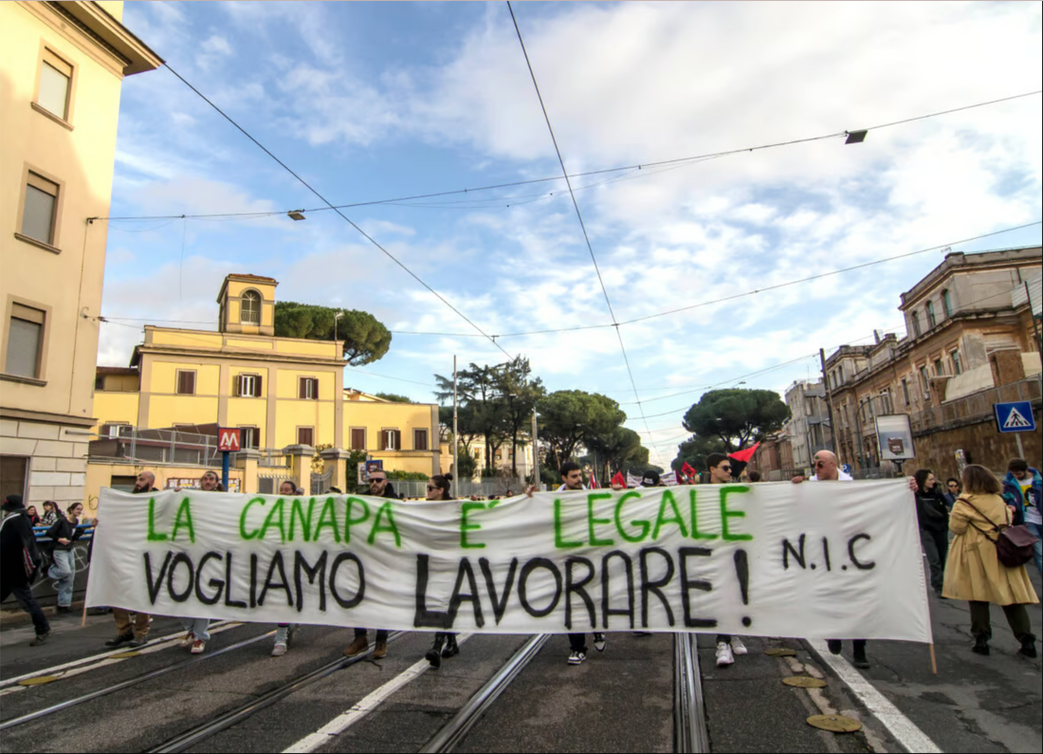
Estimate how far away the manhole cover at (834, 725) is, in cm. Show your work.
Edges: (806, 720), (862, 726)
Real span ≈ 34.4 cm
Apparent span = √((862 - 806)² + (726 - 720)²) = 56 px
Focal length ≈ 680 px
Distance from the camera = focal length × real span / apparent span = 680 × 34.4 / 56 = 417.7 cm
